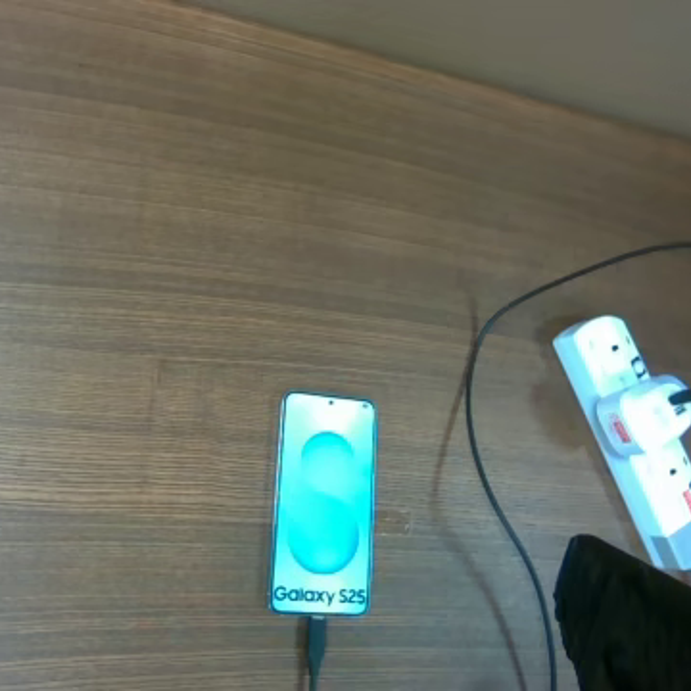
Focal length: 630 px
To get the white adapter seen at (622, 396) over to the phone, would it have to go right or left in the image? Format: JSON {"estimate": "left"}
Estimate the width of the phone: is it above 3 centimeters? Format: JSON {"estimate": true}
